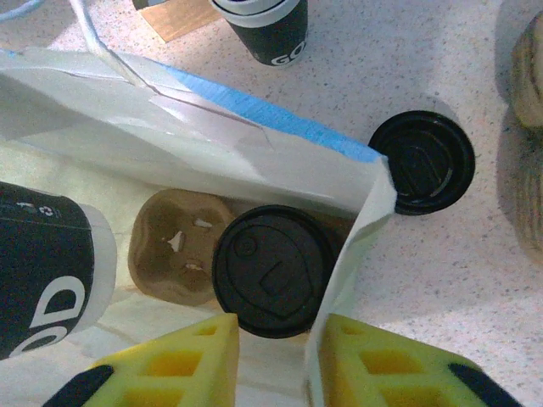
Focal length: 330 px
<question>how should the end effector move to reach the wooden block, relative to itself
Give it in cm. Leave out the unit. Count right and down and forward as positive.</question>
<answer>-10.2, -9.9, +34.9</answer>
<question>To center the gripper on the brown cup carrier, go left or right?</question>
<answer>left</answer>
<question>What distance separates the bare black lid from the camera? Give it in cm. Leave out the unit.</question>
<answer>29.8</answer>
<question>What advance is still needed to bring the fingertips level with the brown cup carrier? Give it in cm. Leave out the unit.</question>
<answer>20.1</answer>
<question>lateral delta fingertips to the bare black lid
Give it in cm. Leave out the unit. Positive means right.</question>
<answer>+13.2</answer>
